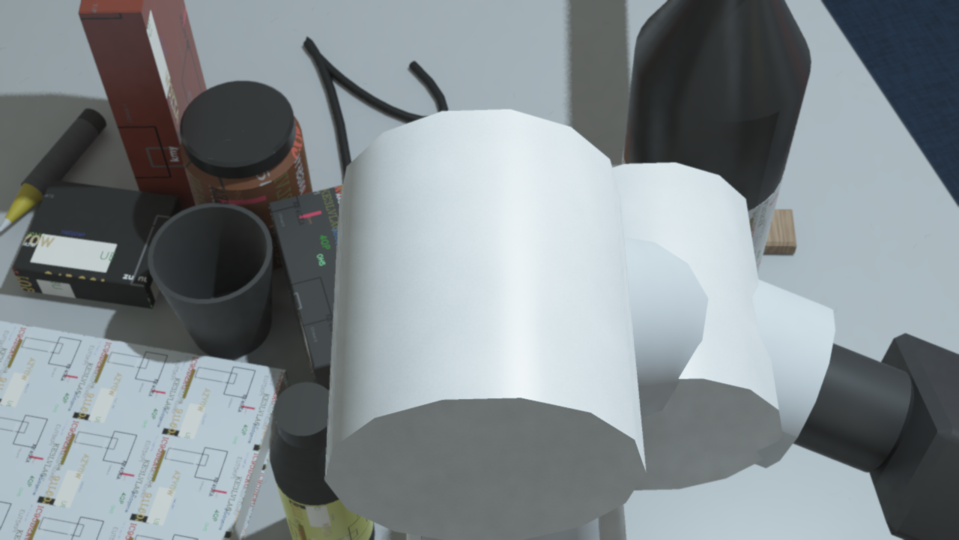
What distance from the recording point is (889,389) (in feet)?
2.012

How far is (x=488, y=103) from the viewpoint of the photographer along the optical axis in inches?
39.11

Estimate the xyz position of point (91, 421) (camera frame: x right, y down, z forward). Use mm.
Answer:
(-228, 89, 822)

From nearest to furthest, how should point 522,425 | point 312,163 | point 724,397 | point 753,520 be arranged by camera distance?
point 522,425
point 724,397
point 753,520
point 312,163

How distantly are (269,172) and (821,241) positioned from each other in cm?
36.3

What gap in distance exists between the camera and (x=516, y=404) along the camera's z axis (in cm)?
40.9

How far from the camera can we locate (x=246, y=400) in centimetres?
82.9

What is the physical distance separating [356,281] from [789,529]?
17.22 inches

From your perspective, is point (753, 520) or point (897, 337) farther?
point (753, 520)

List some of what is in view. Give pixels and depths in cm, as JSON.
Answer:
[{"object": "box", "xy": [94, 244], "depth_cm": 89.5}]

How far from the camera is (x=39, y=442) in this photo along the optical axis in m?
0.815

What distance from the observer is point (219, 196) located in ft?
2.766

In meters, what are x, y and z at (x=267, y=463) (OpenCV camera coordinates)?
(-0.126, 0.115, 0.832)

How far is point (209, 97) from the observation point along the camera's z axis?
33.50 inches

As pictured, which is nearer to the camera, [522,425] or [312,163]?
[522,425]

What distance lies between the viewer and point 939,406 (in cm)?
59.6

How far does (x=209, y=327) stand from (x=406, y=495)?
1.321 feet

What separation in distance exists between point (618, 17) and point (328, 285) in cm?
35.7
